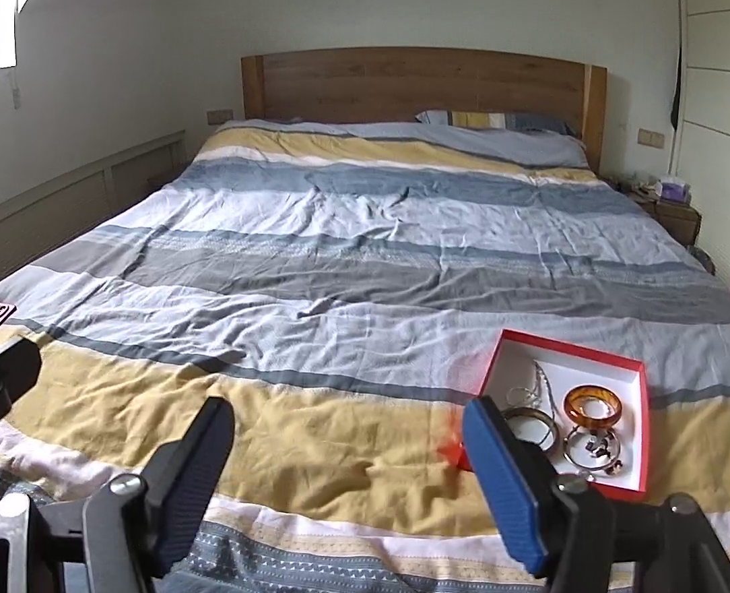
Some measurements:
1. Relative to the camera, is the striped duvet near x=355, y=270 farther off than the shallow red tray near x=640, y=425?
Yes
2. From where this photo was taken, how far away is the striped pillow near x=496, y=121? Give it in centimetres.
Close to 173 centimetres.
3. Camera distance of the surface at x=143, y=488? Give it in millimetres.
Roughly 72 millimetres from the viewpoint.
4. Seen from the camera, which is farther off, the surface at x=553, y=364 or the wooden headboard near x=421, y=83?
Farther: the wooden headboard near x=421, y=83
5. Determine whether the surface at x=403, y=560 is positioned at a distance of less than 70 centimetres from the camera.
Yes
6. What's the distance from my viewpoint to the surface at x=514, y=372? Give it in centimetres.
Around 51 centimetres.
